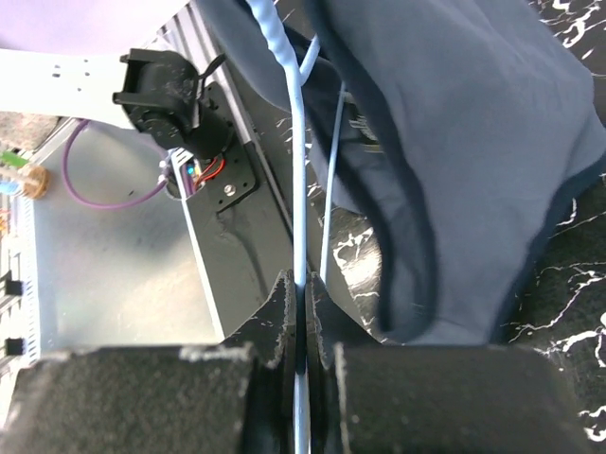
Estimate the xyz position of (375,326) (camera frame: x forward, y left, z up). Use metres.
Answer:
(0.352, -0.065, -0.091)

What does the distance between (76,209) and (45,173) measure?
14.0cm

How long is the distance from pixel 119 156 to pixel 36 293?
275 mm

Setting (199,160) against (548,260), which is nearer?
(548,260)

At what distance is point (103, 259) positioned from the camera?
0.564m

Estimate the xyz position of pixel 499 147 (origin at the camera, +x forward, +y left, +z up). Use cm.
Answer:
(25.0, -13.1, 5.7)

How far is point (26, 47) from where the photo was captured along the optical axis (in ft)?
1.976

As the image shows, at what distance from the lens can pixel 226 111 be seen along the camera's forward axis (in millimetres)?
514

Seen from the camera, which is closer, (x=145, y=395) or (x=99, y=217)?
(x=145, y=395)

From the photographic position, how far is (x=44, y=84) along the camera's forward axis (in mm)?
368

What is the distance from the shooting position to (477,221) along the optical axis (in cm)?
26.0

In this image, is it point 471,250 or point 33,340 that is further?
point 33,340

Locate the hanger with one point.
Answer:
[299,170]

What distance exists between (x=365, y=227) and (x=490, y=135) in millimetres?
162

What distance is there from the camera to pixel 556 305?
29.2 centimetres

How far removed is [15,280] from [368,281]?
2.092ft

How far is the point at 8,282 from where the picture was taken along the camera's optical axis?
0.635m

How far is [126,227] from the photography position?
1.833ft
